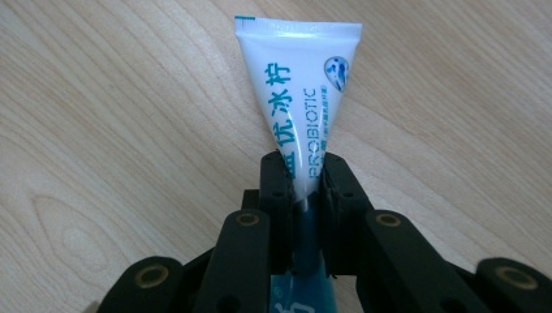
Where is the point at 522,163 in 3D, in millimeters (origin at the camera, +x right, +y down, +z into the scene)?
(107, 3, 121)

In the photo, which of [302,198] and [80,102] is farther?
[80,102]

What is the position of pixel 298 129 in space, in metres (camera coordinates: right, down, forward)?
(0.007, -0.008, 0.086)

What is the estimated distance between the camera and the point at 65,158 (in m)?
0.127

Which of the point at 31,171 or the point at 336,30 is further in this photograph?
the point at 31,171

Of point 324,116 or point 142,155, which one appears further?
point 142,155

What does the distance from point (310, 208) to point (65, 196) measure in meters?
0.112

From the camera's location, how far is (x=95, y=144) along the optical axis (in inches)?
5.02

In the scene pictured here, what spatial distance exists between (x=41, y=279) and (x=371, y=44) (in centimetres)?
18.0

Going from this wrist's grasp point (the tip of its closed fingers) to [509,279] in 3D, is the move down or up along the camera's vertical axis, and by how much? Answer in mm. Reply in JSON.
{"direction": "down", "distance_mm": 16}

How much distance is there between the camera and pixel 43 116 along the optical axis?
0.129 metres

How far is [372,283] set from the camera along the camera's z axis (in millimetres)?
66

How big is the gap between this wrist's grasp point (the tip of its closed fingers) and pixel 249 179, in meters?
0.024

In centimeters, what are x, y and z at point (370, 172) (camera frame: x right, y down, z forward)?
(4.1, 0.7, 12.3)

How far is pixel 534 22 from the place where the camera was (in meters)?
0.125

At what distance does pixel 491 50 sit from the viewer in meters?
0.125

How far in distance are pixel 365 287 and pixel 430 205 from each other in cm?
6.8

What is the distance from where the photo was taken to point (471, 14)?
12.6cm

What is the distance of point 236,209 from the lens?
0.124 metres

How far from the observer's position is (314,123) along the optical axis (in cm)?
8.6

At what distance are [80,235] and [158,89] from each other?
0.074 meters

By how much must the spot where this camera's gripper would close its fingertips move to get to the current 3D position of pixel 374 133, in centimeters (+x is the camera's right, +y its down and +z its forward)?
(3.4, -1.6, 1.2)

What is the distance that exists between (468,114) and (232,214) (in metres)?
0.113

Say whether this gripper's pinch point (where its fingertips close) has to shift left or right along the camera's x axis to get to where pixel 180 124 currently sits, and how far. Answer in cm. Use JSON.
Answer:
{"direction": "left", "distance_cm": 5.2}
